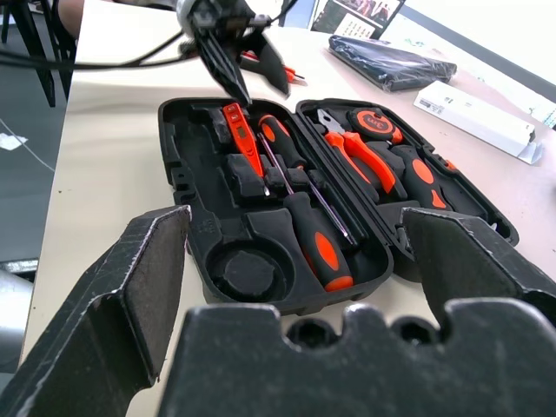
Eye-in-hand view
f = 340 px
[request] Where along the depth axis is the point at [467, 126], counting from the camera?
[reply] Roughly 0.515 m
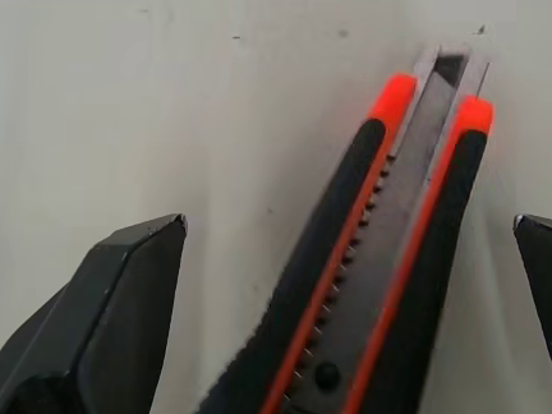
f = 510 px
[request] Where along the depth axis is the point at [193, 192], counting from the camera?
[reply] Roughly 0.125 m
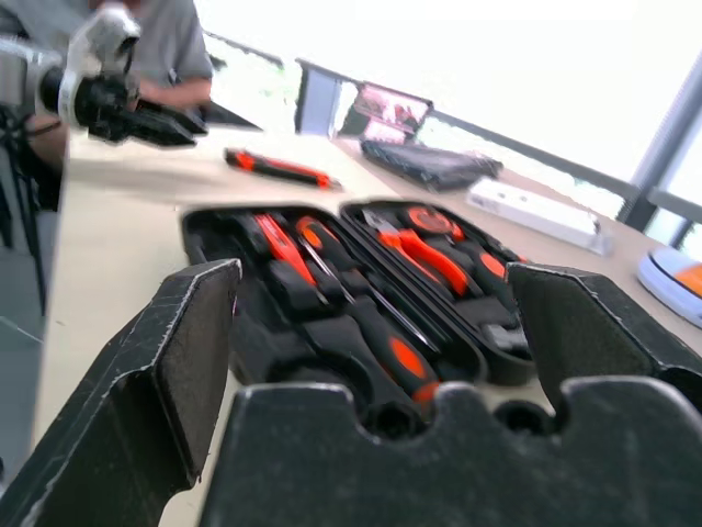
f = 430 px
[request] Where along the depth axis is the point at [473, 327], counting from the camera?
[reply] Roughly 0.293 m
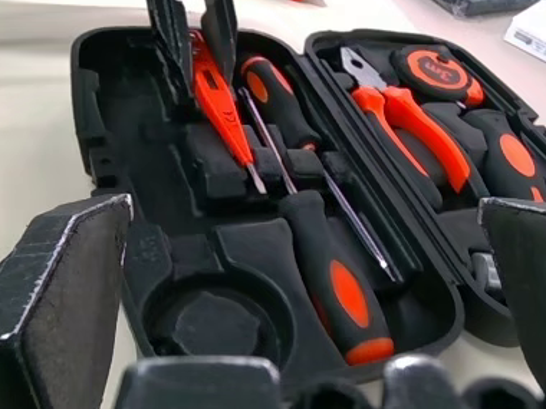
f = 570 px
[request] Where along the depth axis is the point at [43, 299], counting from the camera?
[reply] Roughly 0.063 m
